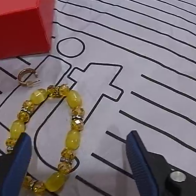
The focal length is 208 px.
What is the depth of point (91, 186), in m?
0.12
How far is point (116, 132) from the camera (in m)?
0.14
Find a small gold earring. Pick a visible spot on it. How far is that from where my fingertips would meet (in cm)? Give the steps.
Where the fingertips would meet: at (81, 143), depth ≈ 12.9 cm
Small gold earring: at (26, 76), depth ≈ 17.5 cm
Forward = object depth - fingertip depth = 17.5 - 12.9 = 4.6 cm
Right of the fingertips ≈ -4.7 cm
Down from the fingertips ≈ -4.4 cm
Distance = √(forward² + right² + down²) = √(4.6² + (-4.7)² + (-4.4)²) = 7.9 cm
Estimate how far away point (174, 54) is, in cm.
17.0
